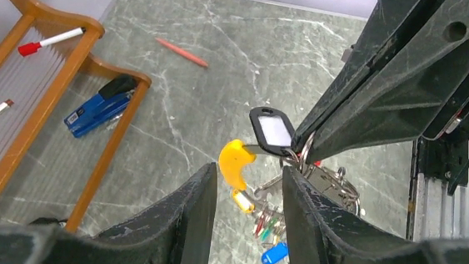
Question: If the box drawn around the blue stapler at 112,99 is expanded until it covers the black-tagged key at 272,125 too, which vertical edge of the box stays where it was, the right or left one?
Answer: left

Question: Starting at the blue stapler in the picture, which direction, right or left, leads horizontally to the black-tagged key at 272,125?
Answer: right

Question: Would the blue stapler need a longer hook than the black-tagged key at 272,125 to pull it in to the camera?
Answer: yes

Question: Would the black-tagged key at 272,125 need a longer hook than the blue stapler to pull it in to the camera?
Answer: no

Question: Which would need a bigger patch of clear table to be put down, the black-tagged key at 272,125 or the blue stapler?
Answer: the blue stapler

